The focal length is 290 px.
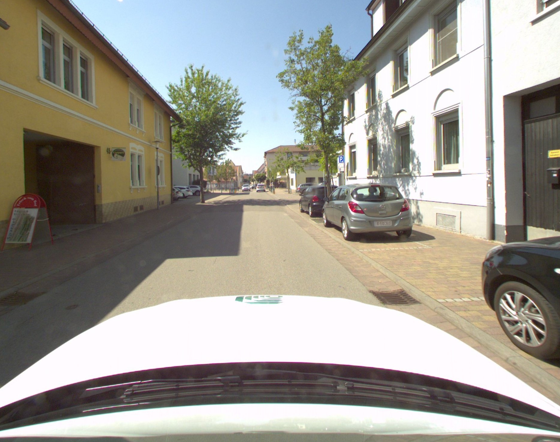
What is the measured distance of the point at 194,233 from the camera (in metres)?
10.3

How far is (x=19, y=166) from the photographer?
7.18m

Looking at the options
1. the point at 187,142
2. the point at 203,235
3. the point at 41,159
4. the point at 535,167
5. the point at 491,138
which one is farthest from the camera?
the point at 187,142

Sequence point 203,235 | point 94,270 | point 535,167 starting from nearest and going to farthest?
point 94,270 < point 535,167 < point 203,235

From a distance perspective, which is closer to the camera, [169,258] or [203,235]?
[169,258]

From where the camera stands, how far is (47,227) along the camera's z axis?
7509 millimetres

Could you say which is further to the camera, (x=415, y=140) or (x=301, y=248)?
(x=415, y=140)

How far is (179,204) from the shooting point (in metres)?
24.3

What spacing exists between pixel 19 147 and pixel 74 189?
486cm

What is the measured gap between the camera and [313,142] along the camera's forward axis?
38.9 feet

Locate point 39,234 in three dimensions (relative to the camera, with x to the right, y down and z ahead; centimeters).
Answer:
(-625, 35, 715)

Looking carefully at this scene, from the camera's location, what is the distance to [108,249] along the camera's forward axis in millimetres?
8418

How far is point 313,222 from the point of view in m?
12.0

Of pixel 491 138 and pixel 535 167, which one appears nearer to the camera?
pixel 535 167

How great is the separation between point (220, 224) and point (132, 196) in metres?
6.40

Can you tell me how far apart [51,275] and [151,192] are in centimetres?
1332

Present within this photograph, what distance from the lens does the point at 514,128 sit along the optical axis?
23.0 ft

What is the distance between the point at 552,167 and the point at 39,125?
1303 cm

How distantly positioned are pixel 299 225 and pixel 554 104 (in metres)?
7.63

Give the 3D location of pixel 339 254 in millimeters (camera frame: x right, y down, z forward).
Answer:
(1331, 727, 7054)

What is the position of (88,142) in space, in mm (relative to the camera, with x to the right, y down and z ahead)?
(-7602, -3055, 10648)

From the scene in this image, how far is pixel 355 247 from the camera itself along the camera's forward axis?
24.3 feet

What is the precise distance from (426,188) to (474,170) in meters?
2.08
